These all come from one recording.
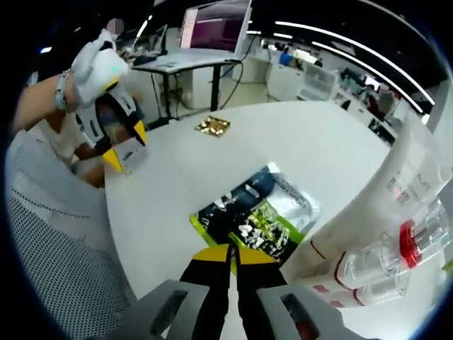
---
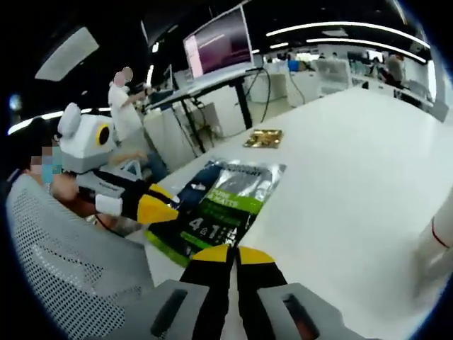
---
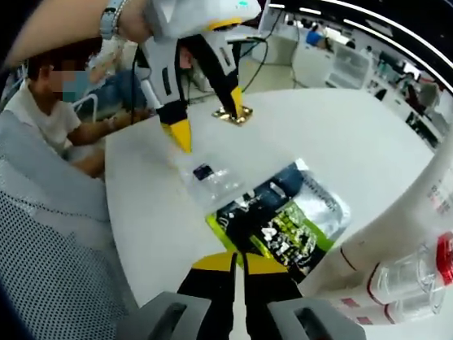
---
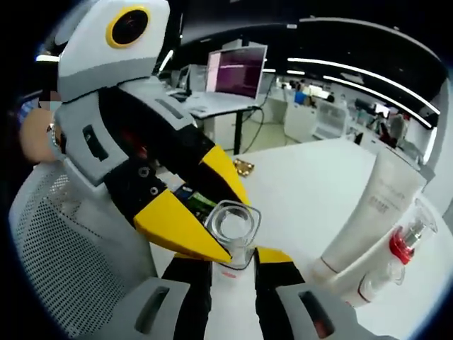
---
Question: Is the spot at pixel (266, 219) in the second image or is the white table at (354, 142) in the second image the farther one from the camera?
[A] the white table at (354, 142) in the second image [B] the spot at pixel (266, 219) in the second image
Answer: A

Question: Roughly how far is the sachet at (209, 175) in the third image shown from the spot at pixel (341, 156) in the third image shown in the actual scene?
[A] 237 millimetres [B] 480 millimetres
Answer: A

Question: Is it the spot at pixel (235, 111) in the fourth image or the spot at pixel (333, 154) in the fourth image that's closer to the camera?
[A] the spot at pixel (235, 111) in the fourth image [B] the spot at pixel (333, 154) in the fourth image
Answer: A

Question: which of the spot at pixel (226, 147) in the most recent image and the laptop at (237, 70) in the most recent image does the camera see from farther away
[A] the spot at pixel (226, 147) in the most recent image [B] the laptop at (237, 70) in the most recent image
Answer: A

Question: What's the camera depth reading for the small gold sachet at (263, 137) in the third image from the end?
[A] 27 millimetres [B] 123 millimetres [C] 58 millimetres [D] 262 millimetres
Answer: D

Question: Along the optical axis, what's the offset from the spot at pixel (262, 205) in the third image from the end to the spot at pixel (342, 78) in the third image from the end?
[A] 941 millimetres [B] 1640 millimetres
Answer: A

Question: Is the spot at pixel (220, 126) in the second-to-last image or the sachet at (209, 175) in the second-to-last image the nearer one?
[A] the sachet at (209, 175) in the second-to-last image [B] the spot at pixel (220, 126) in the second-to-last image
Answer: A

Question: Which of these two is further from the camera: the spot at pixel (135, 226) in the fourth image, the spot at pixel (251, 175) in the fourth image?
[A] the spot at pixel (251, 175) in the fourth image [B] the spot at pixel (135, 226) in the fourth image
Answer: A

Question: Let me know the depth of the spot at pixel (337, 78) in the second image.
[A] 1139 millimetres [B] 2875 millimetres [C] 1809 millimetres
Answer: A

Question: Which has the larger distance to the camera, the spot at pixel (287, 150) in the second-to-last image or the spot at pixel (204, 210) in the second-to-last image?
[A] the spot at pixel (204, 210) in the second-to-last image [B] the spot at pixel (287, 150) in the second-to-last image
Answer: B

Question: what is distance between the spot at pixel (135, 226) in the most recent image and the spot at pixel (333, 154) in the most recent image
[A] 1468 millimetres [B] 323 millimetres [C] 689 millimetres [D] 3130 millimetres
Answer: C

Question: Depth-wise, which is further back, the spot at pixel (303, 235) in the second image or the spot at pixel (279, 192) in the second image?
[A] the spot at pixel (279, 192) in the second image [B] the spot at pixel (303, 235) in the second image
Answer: A

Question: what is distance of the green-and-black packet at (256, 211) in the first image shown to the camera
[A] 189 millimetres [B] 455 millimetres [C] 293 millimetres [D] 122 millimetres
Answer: A

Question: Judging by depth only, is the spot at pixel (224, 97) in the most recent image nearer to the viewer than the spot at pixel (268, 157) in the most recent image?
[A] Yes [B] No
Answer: B

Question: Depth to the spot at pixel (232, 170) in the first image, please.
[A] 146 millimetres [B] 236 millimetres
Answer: B

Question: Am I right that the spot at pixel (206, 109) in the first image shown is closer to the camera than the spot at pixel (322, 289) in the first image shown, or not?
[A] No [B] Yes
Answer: A

